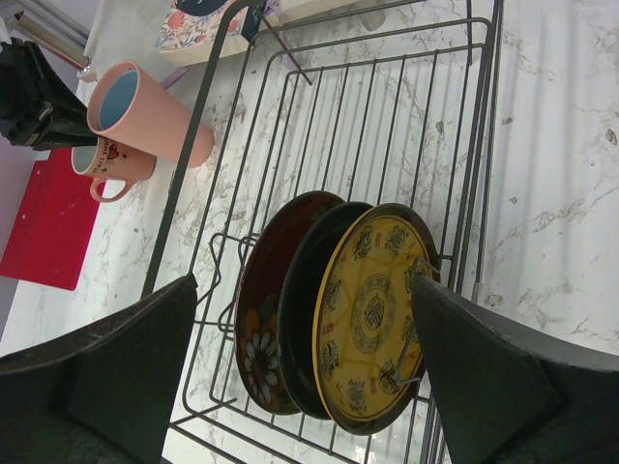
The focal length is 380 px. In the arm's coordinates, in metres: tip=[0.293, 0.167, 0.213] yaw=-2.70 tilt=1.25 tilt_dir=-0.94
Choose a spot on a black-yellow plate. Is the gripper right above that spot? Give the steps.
Black-yellow plate: pixel (364, 324)
Going straight down, the gripper lands at: (422, 326)
Gap right in the picture ≈ -0.020 m
Gap up in the picture ≈ -0.004 m
Picture right, in the arm's axes = (cos(yaw), sin(yaw)) = (cos(-2.70), sin(-2.70)) = (-0.904, -0.427)
Picture up, in the arm's axes = (-sin(yaw), cos(yaw)) = (0.427, -0.904)
Move = gap right * picture right + gap up * picture up = -0.020 * (-0.904, -0.427) + (-0.004) * (0.427, -0.904) = (0.016, 0.012) m
Target = tip + move = (0.293, 0.167) + (0.016, 0.012) = (0.309, 0.179) m
Length of the move = sqrt(0.016^2 + 0.012^2) = 0.02000 m
Lined up (within 0.02 m)? 0.02000 >= 0.02, so no
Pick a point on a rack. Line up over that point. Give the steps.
Rack: pixel (374, 118)
Going straight down, the gripper lands at: (422, 326)
Gap right in the picture ≈ -0.026 m
Gap up in the picture ≈ 0.209 m
Picture right, in the arm's axes = (cos(yaw), sin(yaw)) = (cos(-2.70), sin(-2.70)) = (-0.904, -0.427)
Picture up, in the arm's axes = (-sin(yaw), cos(yaw)) = (0.427, -0.904)
Move = gap right * picture right + gap up * picture up = -0.026 * (-0.904, -0.427) + 0.209 * (0.427, -0.904) = (0.113, -0.178) m
Target = tip + move = (0.293, 0.167) + (0.113, -0.178) = (0.406, -0.011) m
Length of the move = sqrt(0.113^2 + (-0.178)^2) = 0.211 m
Lined up to begin with (within 0.02 m)? 0.211 >= 0.02, so no
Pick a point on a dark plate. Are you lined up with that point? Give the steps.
Dark plate: pixel (310, 260)
Going straight down, the gripper lands at: (422, 326)
Gap right in the picture ≈ -0.031 m
Gap up in the picture ≈ 0.029 m
Picture right, in the arm's axes = (cos(yaw), sin(yaw)) = (cos(-2.70), sin(-2.70)) = (-0.904, -0.427)
Picture up, in the arm's axes = (-sin(yaw), cos(yaw)) = (0.427, -0.904)
Move = gap right * picture right + gap up * picture up = -0.031 * (-0.904, -0.427) + 0.029 * (0.427, -0.904) = (0.040, -0.013) m
Target = tip + move = (0.293, 0.167) + (0.040, -0.013) = (0.333, 0.154) m
Length of the move = sqrt(0.040^2 + (-0.013)^2) = 0.042 m
Lined up (within 0.02 m)? 0.042 >= 0.02, so no
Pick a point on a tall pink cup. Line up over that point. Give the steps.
Tall pink cup: pixel (132, 110)
Going straight down, the gripper lands at: (422, 326)
Gap right in the picture ≈ -0.241 m
Gap up in the picture ≈ 0.217 m
Picture right, in the arm's axes = (cos(yaw), sin(yaw)) = (cos(-2.70), sin(-2.70)) = (-0.904, -0.427)
Picture up, in the arm's axes = (-sin(yaw), cos(yaw)) = (0.427, -0.904)
Move = gap right * picture right + gap up * picture up = -0.241 * (-0.904, -0.427) + 0.217 * (0.427, -0.904) = (0.311, -0.093) m
Target = tip + move = (0.293, 0.167) + (0.311, -0.093) = (0.604, 0.074) m
Length of the move = sqrt(0.311^2 + (-0.093)^2) = 0.325 m
Lined up to begin with (within 0.02 m)? 0.325 >= 0.02, so no
